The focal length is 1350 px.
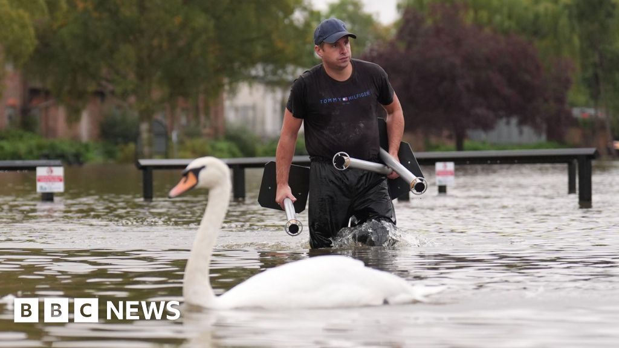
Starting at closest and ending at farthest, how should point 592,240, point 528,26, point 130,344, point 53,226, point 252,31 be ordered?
point 130,344, point 592,240, point 53,226, point 252,31, point 528,26

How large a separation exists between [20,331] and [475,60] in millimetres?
64801

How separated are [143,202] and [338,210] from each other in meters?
12.8

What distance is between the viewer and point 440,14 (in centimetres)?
7450

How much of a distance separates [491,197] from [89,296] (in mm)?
17585

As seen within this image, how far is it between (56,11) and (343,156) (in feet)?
164

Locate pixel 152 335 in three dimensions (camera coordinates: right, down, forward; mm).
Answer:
(-839, 865, 7242)

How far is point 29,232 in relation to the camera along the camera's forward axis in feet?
52.6

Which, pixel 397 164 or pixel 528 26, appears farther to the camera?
pixel 528 26

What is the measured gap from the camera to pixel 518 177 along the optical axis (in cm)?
3803

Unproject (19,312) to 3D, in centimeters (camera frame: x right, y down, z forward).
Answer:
(-178, 85, 829)

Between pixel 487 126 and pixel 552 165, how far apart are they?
16.2 m

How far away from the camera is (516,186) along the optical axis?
31.2m

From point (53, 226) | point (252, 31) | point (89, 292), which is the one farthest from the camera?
point (252, 31)

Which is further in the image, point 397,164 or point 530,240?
point 530,240

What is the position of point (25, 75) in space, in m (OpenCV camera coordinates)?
(-13.70, -4.74, 65.38)

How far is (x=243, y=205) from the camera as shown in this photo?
2312cm

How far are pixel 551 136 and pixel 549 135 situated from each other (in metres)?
0.63

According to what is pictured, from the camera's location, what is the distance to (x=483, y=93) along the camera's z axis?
72062 millimetres

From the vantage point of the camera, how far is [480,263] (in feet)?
37.0

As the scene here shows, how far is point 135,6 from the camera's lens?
60.5m

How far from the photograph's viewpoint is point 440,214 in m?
20.0

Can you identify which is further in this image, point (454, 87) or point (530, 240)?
point (454, 87)
